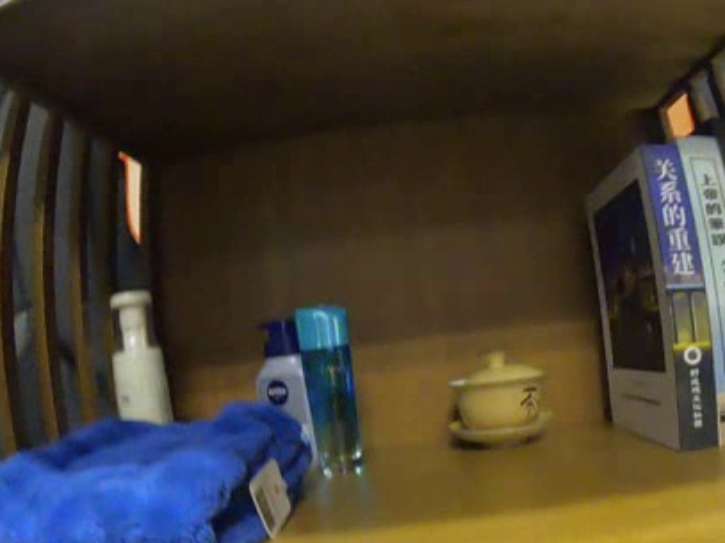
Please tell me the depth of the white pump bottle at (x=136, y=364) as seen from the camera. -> It's about 46.9 centimetres away.
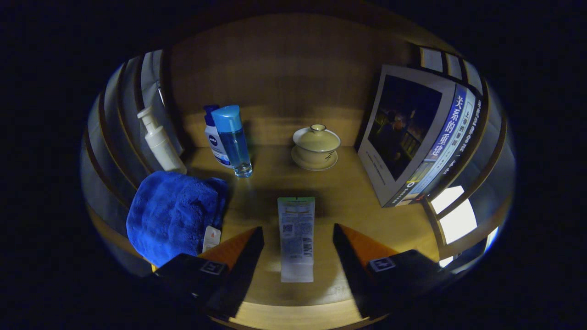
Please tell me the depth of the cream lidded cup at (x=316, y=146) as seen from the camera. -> It's about 23.6 centimetres away.
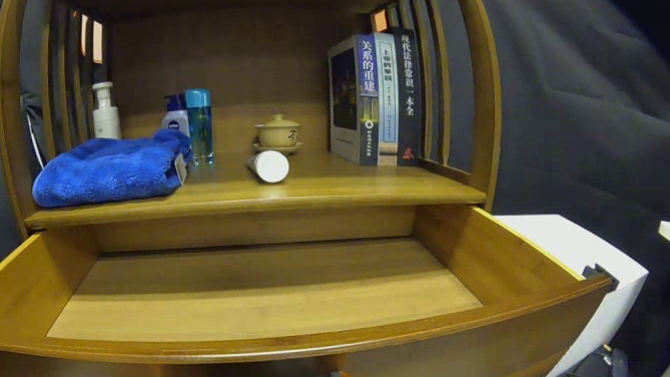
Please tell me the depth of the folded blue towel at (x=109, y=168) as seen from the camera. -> It's about 28.5 centimetres away.
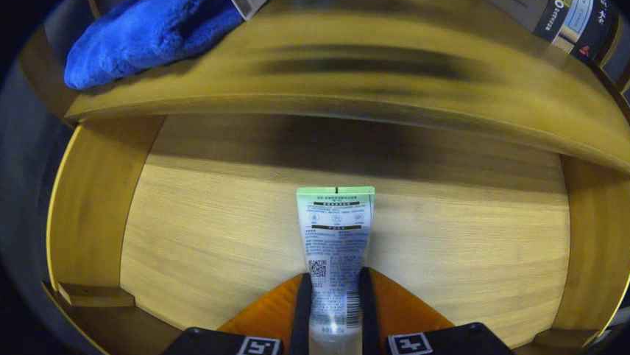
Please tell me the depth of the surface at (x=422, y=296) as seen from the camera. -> It's about 16.3 centimetres away.
